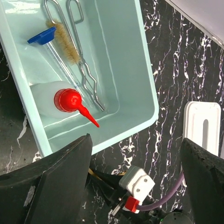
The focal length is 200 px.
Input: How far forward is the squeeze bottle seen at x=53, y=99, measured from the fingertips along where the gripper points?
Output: 11 centimetres
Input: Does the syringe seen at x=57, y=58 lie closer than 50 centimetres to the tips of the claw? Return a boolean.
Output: True
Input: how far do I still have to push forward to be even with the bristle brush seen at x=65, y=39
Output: 27 centimetres
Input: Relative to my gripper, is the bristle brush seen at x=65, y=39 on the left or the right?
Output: Left
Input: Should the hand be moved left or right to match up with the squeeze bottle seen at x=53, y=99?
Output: Left
